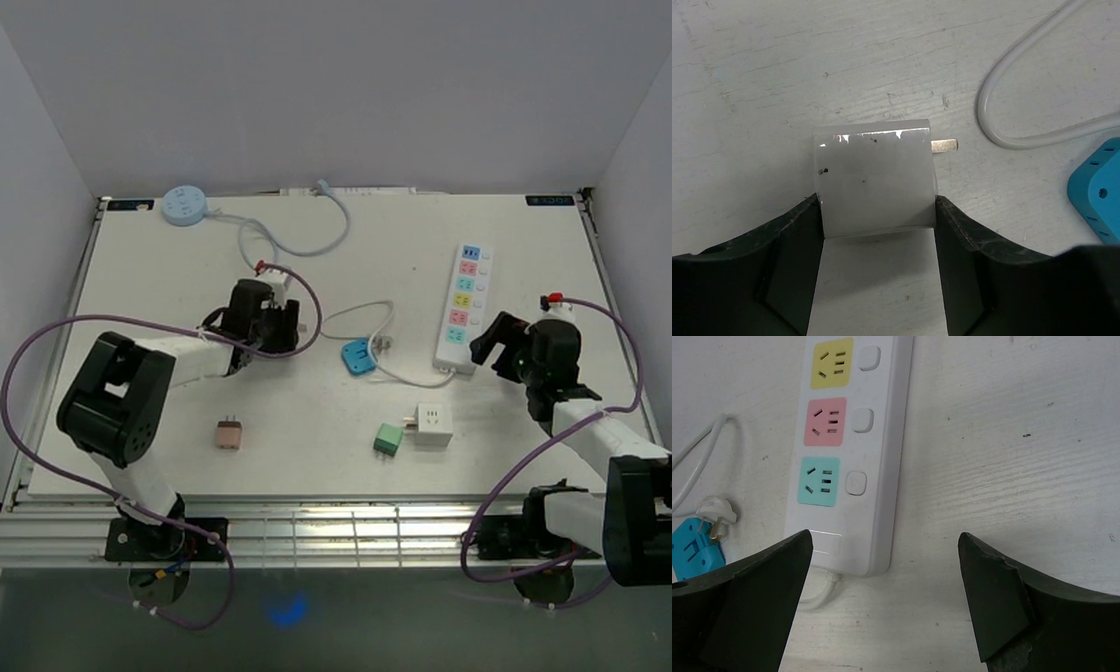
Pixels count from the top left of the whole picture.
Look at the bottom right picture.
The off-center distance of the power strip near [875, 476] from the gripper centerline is 7 millimetres left.
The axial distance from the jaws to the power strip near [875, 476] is 45 millimetres.
